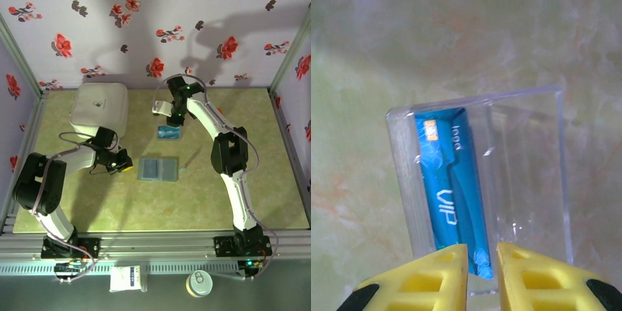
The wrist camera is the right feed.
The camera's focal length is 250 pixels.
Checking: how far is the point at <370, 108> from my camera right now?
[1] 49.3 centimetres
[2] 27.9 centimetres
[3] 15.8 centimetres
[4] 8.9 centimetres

[3] 15.8 centimetres

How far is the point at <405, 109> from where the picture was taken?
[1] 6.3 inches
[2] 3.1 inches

[1] 6.3 inches

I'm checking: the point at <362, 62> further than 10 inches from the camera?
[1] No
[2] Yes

[1] No

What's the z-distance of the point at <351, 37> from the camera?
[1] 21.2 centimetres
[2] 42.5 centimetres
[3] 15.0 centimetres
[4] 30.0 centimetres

[3] 15.0 centimetres

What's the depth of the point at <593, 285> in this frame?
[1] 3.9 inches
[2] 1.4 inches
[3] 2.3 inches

[3] 2.3 inches

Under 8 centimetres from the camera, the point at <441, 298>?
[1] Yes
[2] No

[1] Yes

